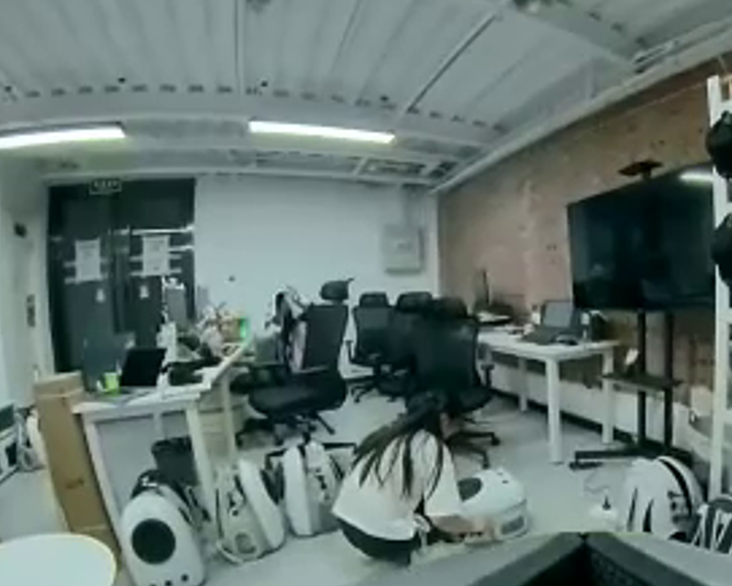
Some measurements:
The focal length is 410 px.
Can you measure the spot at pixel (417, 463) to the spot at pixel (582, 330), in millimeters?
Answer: 1648
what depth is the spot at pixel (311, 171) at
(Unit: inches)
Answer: 195.8
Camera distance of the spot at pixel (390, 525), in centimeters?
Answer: 143.0
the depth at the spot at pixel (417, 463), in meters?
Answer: 1.504
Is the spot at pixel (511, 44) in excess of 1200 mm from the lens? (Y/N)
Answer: Y
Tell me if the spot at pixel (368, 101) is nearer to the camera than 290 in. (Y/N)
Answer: Y
